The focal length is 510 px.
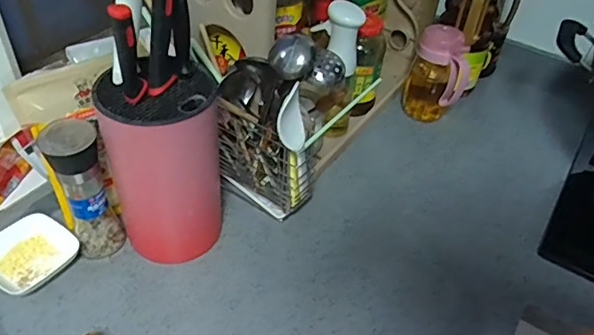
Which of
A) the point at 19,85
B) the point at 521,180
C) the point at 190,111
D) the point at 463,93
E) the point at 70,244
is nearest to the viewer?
the point at 190,111

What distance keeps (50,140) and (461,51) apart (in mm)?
597

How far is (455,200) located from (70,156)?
0.536 meters

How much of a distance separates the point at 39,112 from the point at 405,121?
1.887 feet

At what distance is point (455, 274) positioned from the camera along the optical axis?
2.198ft

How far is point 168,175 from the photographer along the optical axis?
588mm

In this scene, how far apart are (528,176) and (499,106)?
7.05 inches

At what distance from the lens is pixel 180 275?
63.3 centimetres

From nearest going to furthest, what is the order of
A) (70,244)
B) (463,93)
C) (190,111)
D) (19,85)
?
(190,111) → (19,85) → (70,244) → (463,93)

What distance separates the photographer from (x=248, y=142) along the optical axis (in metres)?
0.683

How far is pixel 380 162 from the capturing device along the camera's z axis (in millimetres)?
814

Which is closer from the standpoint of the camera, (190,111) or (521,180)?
(190,111)

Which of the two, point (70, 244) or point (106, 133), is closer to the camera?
point (106, 133)

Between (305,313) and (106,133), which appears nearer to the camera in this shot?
(106,133)

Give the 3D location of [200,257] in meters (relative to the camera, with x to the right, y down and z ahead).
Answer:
(-0.125, 0.117, 0.657)

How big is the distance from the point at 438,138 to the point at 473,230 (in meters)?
0.192

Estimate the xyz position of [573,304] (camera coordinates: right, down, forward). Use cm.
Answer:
(35.5, 17.5, 64.8)

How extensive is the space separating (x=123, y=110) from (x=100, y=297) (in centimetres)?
24.0

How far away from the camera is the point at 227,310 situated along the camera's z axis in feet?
1.983

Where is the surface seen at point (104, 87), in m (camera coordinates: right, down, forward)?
(-0.205, -0.085, 0.539)

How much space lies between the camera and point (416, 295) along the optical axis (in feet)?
2.095

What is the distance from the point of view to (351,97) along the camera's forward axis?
2.759 feet

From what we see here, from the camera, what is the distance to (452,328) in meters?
0.606
